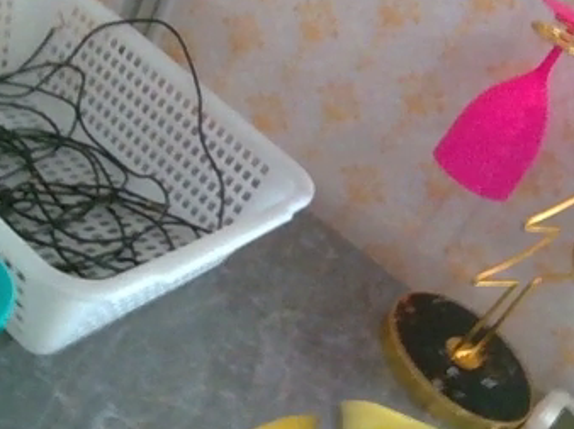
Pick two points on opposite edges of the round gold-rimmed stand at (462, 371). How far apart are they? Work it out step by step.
Actual span ≈ 14.6 cm
Opposite edges: (394, 307), (518, 425)
Span in pixels = √((518 - 394)² + (425 - 307)²) = 171 px
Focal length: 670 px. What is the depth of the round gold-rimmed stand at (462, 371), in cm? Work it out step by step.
Distance = focal length × actual span / span in pixels = 670 × 14.6 / 171 = 57.2 cm
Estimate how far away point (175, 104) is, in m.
0.580
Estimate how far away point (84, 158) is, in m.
0.579
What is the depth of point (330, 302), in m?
0.609
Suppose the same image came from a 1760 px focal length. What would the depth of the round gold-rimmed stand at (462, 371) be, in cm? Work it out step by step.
Distance = focal length × actual span / span in pixels = 1760 × 14.6 / 171 = 150.3 cm
